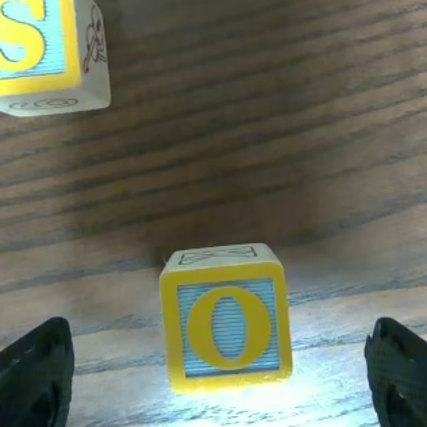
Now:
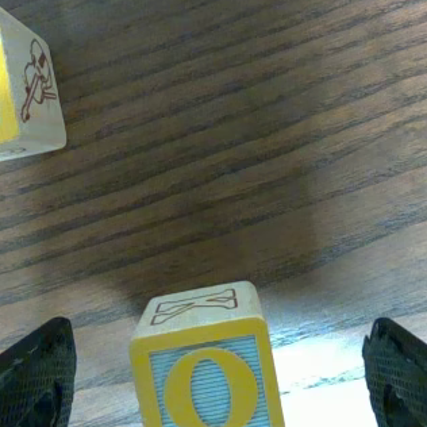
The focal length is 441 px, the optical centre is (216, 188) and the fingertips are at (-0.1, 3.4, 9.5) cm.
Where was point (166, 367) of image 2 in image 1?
[191, 300]
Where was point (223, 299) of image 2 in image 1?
[243, 251]
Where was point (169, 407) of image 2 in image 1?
[191, 337]
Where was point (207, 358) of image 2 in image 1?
[228, 296]
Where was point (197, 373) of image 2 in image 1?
[219, 309]
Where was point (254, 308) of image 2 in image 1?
[273, 258]
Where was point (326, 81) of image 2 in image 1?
[349, 69]
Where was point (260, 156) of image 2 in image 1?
[283, 131]
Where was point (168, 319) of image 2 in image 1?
[194, 262]
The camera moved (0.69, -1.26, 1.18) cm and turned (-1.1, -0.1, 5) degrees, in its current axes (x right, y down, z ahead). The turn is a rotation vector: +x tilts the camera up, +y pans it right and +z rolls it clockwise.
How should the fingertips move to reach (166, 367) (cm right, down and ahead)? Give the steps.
Match in image 1: (191, 300)
Lens distortion: small
Without the rotation = (191, 300) rotated by (1.1, 0.1, -5) degrees = (201, 293)
Disparity in y = 293 − 367 = -74 px
Pixels from centre = 293 − 188 = 105 px
Depth = (focal length × move down − pixels from centre × move ahead) ÷ disparity = (441 × (-1.26) − 105 × 1.18) ÷ (-74) = (-555.66 − 123.9) ÷ (-74) = -679.56 ÷ (-74) = 9.2 cm
Right of the camera = (x − centre x) × depth ÷ focal length = (166 − 216) × 9.2 ÷ 441 = -1.0 cm
Down from the camera = (y − centre y) × depth ÷ focal length = (367 − 188) × 9.2 ÷ 441 = 3.7 cm
Offset = (right, down, depth) − fingertips = (-1.0, 3.7, 9.2) − (-0.1, 3.4, 9.5) = (-0.9, 0.3, -0.3) cm
Would the fingertips close on that exact spot? yes
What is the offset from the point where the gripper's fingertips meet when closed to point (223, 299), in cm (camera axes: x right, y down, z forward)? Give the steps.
Match in image 1: (243, 251)
Lens distortion: small
Without the rotation = (243, 251) rotated by (1.1, 0.1, -5) degrees = (249, 240)
Disparity in y = 240 − 299 = -59 px
Pixels from centre = 240 − 188 = 52 px
Depth = (focal length × move down − pixels from centre × move ahead) ÷ disparity = (441 × (-1.26) − 52 × 1.18) ÷ (-59) = (-555.66 − 61.36) ÷ (-59) = -617.02 ÷ (-59) = 10.5 cm
Right of the camera = (x − centre x) × depth ÷ focal length = (223 − 216) × 10.5 ÷ 441 = 0.2 cm
Down from the camera = (y − centre y) × depth ÷ focal length = (299 − 188) × 10.5 ÷ 441 = 2.6 cm
Offset = (right, down, depth) − fingertips = (0.2, 2.6, 10.5) − (-0.1, 3.4, 9.5) = (0.3, -0.8, 1.0) cm
Would the fingertips close on that exact spot? maybe
